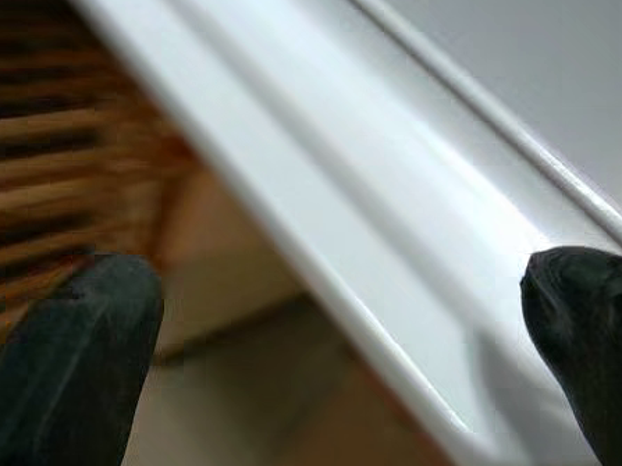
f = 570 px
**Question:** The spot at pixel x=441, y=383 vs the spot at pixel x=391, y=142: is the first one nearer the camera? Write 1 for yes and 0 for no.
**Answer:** 1

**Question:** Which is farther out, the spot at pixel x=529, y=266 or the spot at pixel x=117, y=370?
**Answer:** The spot at pixel x=529, y=266.

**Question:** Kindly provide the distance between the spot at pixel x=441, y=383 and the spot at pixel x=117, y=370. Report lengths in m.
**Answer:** 0.068 m.

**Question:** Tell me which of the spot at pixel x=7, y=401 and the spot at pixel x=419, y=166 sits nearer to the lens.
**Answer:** The spot at pixel x=7, y=401.

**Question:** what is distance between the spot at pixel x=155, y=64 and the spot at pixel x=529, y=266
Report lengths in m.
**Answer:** 0.116 m.

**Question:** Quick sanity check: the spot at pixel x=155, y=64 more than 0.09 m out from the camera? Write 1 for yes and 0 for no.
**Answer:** 1

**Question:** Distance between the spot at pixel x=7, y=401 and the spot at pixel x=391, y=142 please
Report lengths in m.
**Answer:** 0.122 m.

